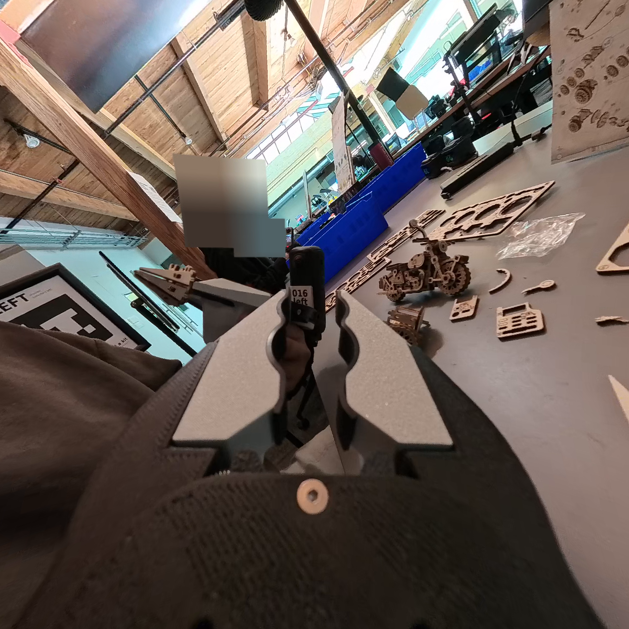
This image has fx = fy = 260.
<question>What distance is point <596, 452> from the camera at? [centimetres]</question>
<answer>12.0 cm</answer>
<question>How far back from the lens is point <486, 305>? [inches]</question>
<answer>9.4 in</answer>
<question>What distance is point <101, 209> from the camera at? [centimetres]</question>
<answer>406.1 cm</answer>
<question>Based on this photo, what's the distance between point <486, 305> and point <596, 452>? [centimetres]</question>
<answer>14.0 cm</answer>
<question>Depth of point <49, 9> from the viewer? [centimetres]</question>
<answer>167.4 cm</answer>
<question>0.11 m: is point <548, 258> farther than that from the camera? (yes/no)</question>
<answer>yes</answer>
